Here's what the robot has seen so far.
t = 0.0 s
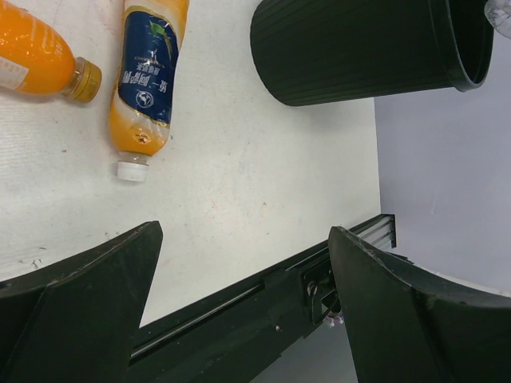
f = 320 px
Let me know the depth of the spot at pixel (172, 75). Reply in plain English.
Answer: Close to 339 mm.
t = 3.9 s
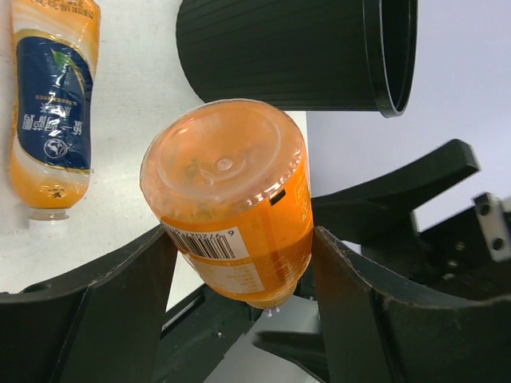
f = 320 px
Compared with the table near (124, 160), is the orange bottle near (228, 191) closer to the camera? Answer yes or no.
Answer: yes
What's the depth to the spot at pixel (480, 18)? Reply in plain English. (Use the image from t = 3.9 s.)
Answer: I'd say 586 mm.
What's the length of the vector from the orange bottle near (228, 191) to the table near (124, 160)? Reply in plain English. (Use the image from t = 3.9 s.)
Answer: approx 314 mm
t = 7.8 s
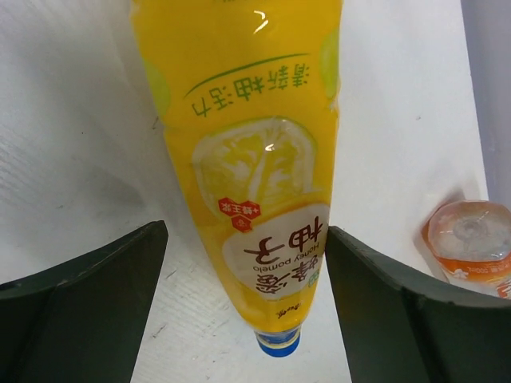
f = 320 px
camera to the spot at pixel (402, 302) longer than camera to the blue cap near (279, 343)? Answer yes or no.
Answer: no
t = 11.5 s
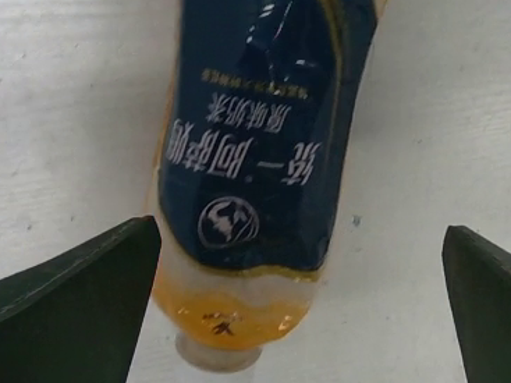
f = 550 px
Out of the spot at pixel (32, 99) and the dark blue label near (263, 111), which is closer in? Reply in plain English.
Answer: Looks like the dark blue label near (263, 111).
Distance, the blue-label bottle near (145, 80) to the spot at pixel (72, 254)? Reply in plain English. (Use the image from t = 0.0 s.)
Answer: 192 mm or so.
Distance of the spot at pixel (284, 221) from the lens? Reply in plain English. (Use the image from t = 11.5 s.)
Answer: I'd say 162 mm.
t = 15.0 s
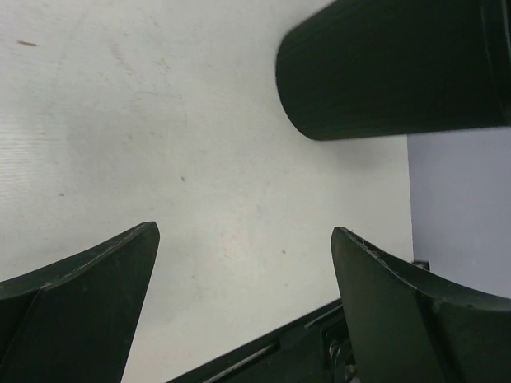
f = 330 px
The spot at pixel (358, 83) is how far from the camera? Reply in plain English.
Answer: 366 mm.
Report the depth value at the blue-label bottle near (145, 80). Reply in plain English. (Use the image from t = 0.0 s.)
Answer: The camera is 312 mm from the blue-label bottle near (145, 80).
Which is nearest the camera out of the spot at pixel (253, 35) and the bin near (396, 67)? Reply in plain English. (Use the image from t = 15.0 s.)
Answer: That's the bin near (396, 67).
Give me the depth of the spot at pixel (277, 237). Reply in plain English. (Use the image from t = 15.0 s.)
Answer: Depth: 458 mm.
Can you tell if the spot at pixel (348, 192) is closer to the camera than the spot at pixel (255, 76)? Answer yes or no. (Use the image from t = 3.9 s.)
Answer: yes
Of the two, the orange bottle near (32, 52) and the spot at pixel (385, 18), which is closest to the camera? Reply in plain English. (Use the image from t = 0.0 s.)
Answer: The orange bottle near (32, 52) is closer to the camera.
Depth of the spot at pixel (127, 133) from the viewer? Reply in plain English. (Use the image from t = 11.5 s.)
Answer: Estimated at 202 mm.
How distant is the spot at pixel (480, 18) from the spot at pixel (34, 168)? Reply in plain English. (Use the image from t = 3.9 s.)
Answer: Estimated: 758 mm.
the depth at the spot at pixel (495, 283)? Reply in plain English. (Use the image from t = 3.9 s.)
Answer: Somewhere near 136 mm.
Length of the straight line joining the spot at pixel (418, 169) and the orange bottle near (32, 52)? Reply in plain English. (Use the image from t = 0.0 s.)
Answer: It's about 781 mm.
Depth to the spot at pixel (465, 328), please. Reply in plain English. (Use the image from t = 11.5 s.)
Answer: 128 mm, roughly.
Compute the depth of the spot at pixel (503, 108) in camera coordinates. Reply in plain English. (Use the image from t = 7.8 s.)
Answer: The camera is 232 mm from the spot at pixel (503, 108).
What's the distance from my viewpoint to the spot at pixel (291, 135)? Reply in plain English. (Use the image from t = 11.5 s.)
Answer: It's 154 mm away.
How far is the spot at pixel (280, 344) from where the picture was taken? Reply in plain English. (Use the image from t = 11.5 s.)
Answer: About 244 mm.
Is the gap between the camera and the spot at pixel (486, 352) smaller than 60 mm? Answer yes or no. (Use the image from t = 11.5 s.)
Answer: no
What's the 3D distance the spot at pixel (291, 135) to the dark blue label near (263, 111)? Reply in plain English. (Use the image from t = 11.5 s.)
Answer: roughly 11 mm
